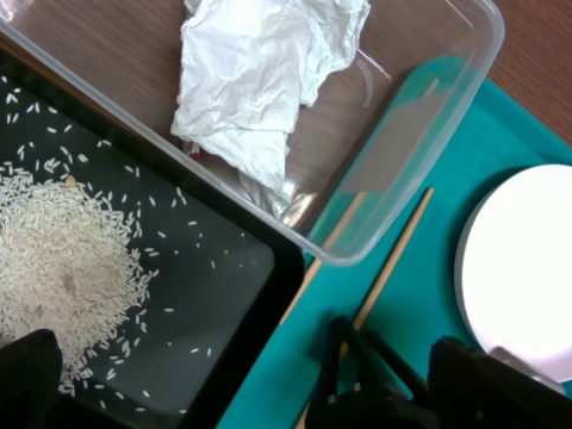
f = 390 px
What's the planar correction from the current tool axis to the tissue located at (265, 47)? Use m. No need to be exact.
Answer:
Right by 0.01 m and up by 0.06 m
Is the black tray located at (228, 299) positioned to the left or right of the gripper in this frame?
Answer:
Left
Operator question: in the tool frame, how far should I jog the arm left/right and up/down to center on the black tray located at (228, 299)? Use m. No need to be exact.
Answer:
Left by 0.02 m and down by 0.11 m
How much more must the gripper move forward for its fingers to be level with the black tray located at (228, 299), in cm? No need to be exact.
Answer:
~16 cm
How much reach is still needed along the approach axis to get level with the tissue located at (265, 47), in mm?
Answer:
~202 mm
